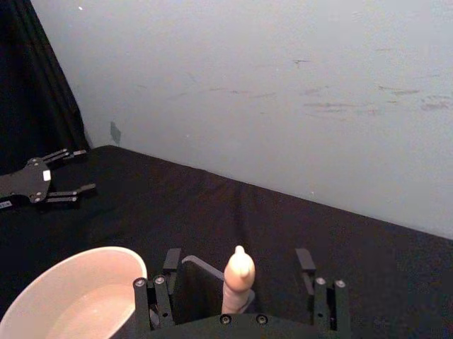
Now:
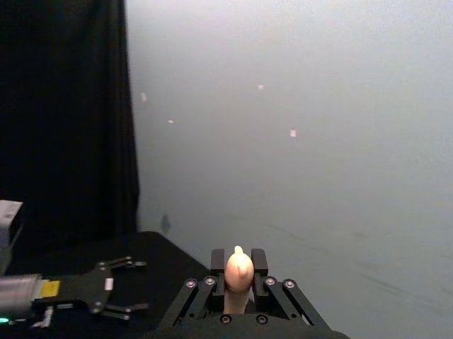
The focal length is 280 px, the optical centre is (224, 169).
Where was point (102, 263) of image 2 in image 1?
[34, 160]
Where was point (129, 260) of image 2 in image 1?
[66, 152]
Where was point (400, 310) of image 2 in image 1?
[342, 126]
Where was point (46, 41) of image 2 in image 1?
out of view
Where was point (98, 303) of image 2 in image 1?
[38, 193]
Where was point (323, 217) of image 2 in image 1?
[259, 58]
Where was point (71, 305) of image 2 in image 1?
[9, 202]
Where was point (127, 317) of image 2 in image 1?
[74, 199]
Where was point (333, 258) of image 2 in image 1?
[276, 99]
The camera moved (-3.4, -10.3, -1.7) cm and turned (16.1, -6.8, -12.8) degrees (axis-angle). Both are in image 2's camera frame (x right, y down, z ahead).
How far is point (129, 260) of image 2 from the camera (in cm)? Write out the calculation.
Match in image 1: (66, 152)
Lens distortion: small
Corrected for the turn = (66, 152) rotated by (-16.1, 6.8, 12.8) degrees = (105, 200)
Disparity in y = 200 - 260 = -60 px
Pixels from centre = 200 - 169 = 31 px
Depth = (focal length * move down - pixels from centre * move ahead) / disparity = (280 * (-10.3) - 31 * (-1.7)) / (-60) = (-2884 - (-52.7)) / (-60) = -2831.3 / (-60) = 47.2 cm
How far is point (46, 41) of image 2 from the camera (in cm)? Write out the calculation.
Match in image 1: out of view, so can't triangulate
Estimated depth: about 83.5 cm
